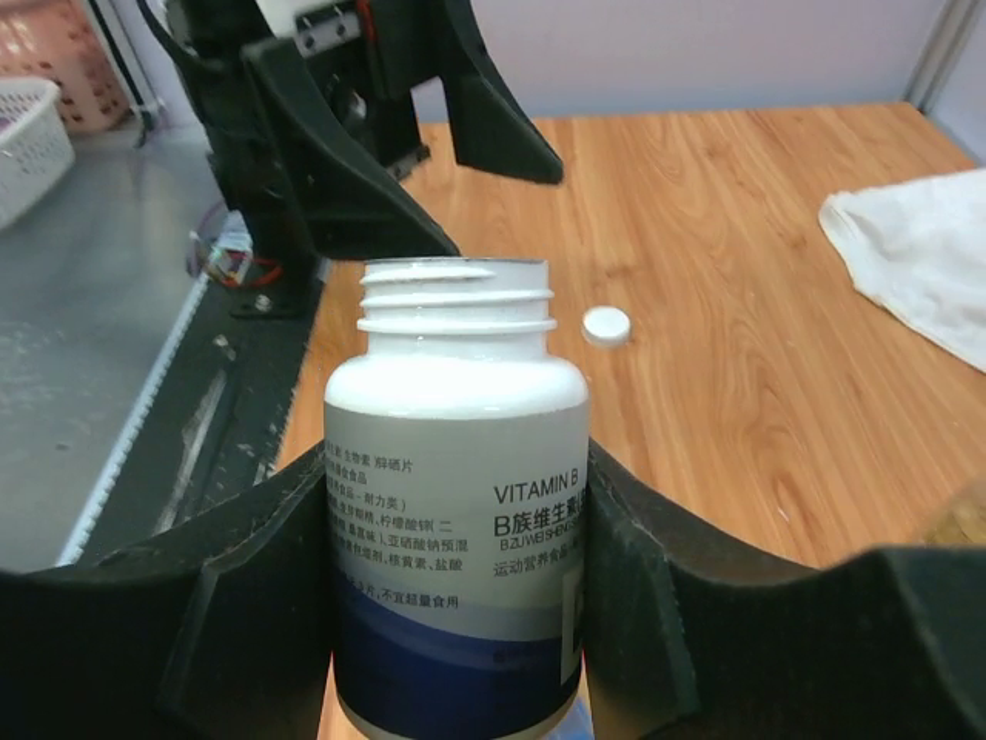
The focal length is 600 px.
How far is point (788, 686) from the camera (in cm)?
4.5
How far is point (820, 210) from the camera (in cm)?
62.3
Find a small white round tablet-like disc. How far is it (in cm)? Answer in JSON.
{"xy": [606, 326], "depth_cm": 50.9}
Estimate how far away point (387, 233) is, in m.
0.28
